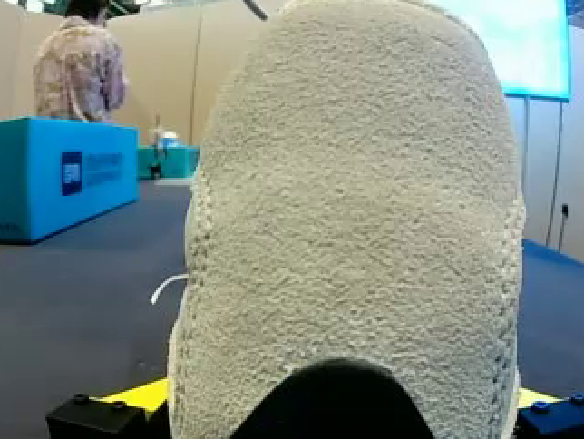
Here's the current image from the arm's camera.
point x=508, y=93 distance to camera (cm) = 139
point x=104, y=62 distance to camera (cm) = 122
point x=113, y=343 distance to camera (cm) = 19
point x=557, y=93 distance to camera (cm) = 123
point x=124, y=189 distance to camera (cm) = 65
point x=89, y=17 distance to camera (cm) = 120
